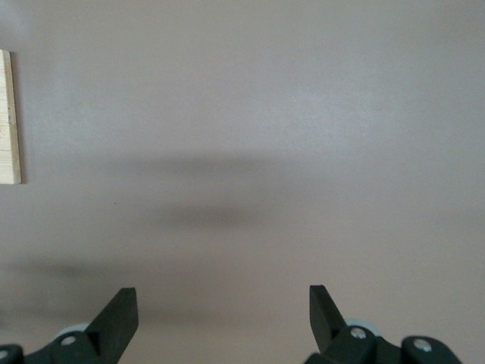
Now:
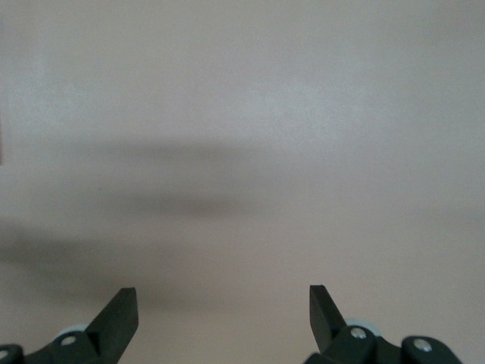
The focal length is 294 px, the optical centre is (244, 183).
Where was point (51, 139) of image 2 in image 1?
[70, 157]
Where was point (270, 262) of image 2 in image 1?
[282, 273]
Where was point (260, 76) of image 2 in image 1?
[265, 87]
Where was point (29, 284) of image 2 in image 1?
[52, 297]
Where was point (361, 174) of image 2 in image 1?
[373, 180]
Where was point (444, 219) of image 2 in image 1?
[465, 225]
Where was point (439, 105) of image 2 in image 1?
[452, 107]
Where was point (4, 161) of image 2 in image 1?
[29, 179]
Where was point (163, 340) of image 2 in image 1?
[178, 352]
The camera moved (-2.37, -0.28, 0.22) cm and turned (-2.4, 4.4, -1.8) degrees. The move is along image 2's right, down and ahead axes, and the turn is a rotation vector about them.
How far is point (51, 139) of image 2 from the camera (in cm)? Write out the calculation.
Same point in image 1: (70, 157)
Lens distortion: small
With the camera's turn undone = (70, 157) rotated by (2.4, -4.4, 1.8) degrees = (38, 137)
Shift in x = 38 - 51 = -13 px
Pixels from centre = 38 - 244 = -206 px
Depth = (focal length * move right - pixels from centre * move ahead) / shift = (294 * (-2.37) - (-206) * 0.22) / (-13) = (-696.78 - (-45.32)) / (-13) = -651.46 / (-13) = 50.1 cm
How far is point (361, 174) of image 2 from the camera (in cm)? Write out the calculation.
Same point in image 1: (373, 180)
Lens distortion: small
With the camera's turn undone = (373, 180) rotated by (2.4, -4.4, 1.8) degrees = (347, 172)
Shift in x = 347 - 361 = -14 px
Pixels from centre = 347 - 244 = 103 px
Depth = (focal length * move right - pixels from centre * move ahead) / shift = (294 * (-2.37) - 103 * 0.22) / (-14) = (-696.78 - 22.66) / (-14) = -719.44 / (-14) = 51.4 cm
